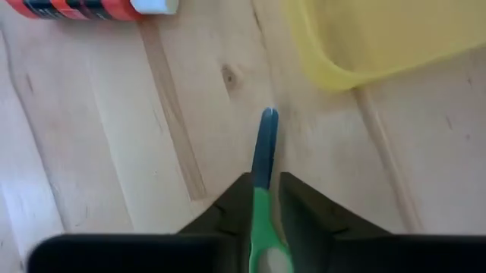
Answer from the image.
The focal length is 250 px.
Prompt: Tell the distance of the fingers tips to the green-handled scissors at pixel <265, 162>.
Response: 4 cm in a straight line.

